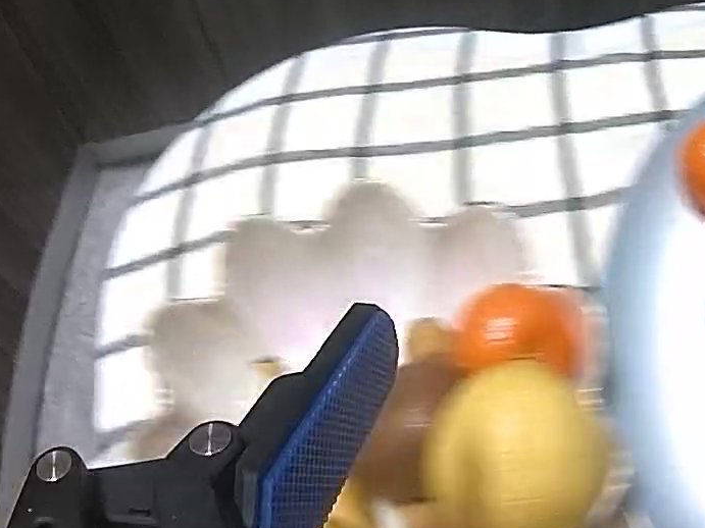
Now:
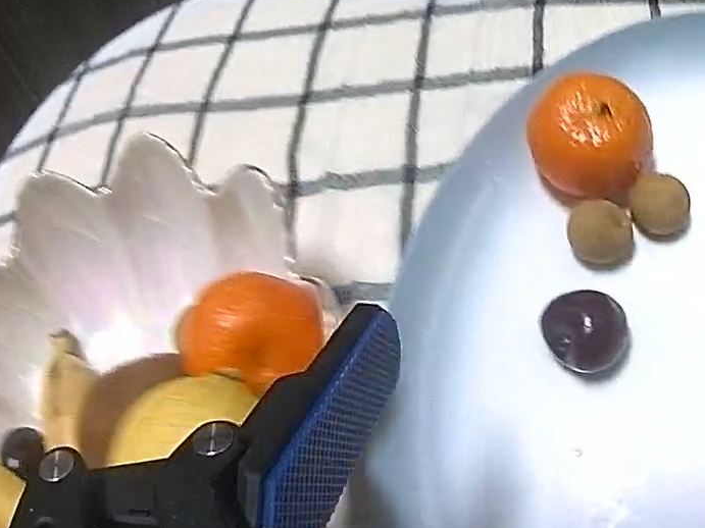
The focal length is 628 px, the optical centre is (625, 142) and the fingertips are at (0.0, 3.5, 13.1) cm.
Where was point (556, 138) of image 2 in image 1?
out of view
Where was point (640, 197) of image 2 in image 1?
out of view
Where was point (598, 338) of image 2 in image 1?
out of view
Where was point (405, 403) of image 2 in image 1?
[622, 378]
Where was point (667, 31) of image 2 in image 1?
out of view
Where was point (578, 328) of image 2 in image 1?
out of view
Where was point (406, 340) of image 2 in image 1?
[616, 331]
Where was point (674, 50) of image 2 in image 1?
out of view
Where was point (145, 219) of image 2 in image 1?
[357, 251]
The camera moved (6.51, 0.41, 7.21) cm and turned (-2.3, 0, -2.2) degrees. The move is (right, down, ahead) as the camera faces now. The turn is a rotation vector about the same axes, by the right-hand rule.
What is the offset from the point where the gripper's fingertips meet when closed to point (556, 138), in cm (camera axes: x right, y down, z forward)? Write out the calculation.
In image 1: out of view, so can't triangulate
Depth by eye: about 22.4 cm
Right of the camera = (x - centre x) * depth / focal length = (556 - 625) * 22.4 / 628 = -2.5 cm
Down from the camera = (y - centre y) * depth / focal length = (138 - 142) * 22.4 / 628 = -0.1 cm
From the fingertips = (right, down, depth) - fingertips = (-2.5, -0.1, 22.4) - (0.0, 3.5, 13.1) = (-2.5, -3.6, 9.3) cm
Is that point where the fingertips would close? no
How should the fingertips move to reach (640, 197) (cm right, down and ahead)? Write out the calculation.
In image 1: out of view, so can't triangulate
Depth by eye: about 23.1 cm
Right of the camera = (x - centre x) * depth / focal length = (640 - 625) * 23.1 / 628 = 0.6 cm
Down from the camera = (y - centre y) * depth / focal length = (197 - 142) * 23.1 / 628 = 2.0 cm
From the fingertips = (right, down, depth) - fingertips = (0.6, 2.0, 23.1) - (0.0, 3.5, 13.1) = (0.6, -1.5, 10.0) cm
Is that point where the fingertips would close? no
